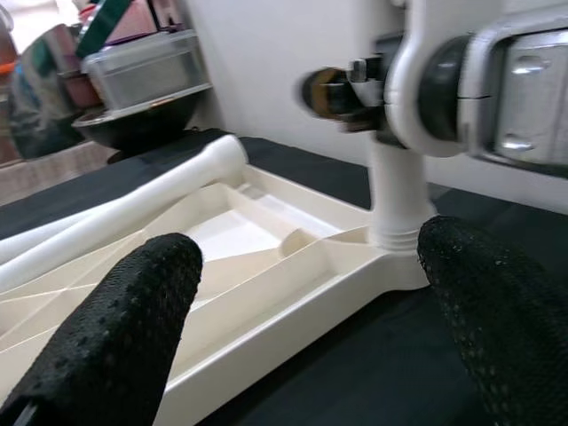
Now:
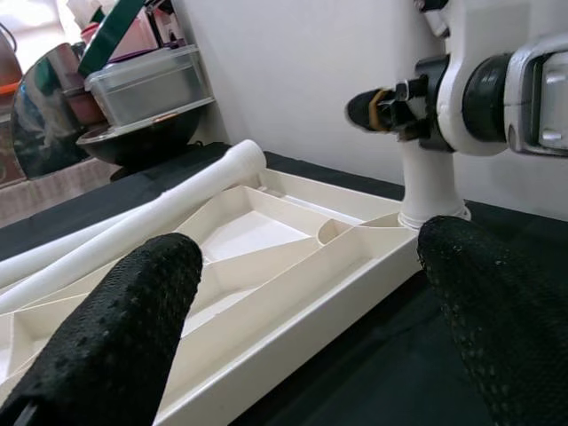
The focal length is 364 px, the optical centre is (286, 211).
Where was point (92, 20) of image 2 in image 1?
[90, 2]
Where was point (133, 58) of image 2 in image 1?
[131, 41]
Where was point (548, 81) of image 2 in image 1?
[515, 70]
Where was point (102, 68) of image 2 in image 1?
[99, 51]
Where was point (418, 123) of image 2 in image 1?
moved
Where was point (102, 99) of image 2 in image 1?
[99, 82]
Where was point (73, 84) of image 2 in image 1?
[70, 66]
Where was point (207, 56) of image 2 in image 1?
[205, 41]
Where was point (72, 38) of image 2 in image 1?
[69, 19]
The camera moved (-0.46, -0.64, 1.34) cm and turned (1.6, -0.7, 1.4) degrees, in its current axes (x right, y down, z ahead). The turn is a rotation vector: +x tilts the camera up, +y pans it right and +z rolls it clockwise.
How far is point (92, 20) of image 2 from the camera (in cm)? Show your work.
Same point in image 1: (90, 2)
Lens distortion: small
Without the rotation = (90, 2) rotated by (-1.6, 0.7, -1.4) degrees = (94, 21)
Shift in x = 94 - 92 = 2 px, too small to triangulate
Depth ≈ 83.0 cm
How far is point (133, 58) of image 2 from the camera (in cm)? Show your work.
Same point in image 1: (131, 41)
Lens distortion: small
Without the rotation = (131, 41) rotated by (-1.6, 0.7, -1.4) degrees = (134, 58)
Shift in x = 134 - 133 = 1 px, too small to triangulate
Depth ≈ 83.3 cm
